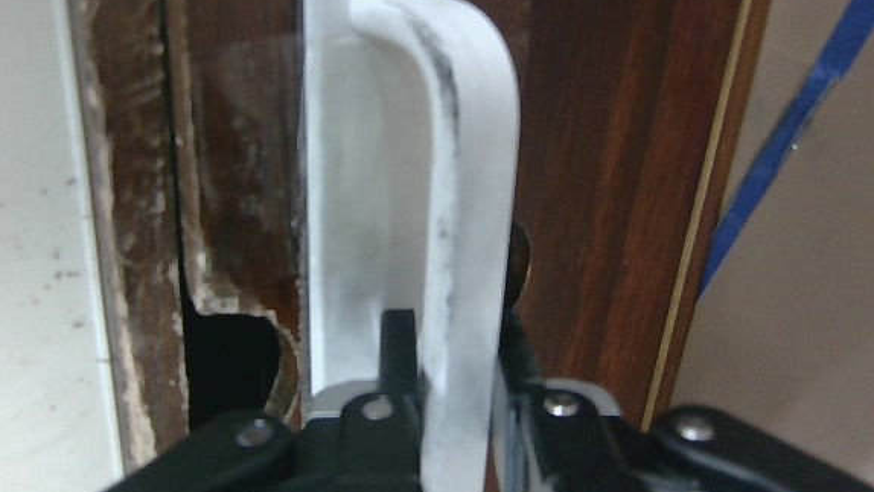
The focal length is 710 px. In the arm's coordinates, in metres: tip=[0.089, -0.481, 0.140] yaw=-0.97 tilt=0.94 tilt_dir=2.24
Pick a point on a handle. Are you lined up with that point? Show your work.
Handle: pixel (466, 189)
Where the gripper would land, going straight down: (778, 220)
Error right in the image ≈ 0.025 m, after correcting for the viewing angle (in raw pixels, the point is left of the landing spot)
Error up in the image ≈ 0.045 m
Image right, in the arm's axes = (cos(yaw), sin(yaw)) = (cos(-0.97), sin(-0.97)) = (0.565, -0.825)
Image up, in the arm's axes = (-sin(yaw), cos(yaw)) = (0.825, 0.565)
Move = error right × image right + error up × image up = 0.025 × (0.565, -0.825) + 0.045 × (0.825, 0.565) = (0.051, 0.005) m
Target = tip + move = (0.089, -0.481) + (0.051, 0.005) = (0.140, -0.476) m
Distance to move = √(0.051² + 0.005²) = 0.051 m
Lined up (within 0.02 m)? 0.051 ≥ 0.02, so no
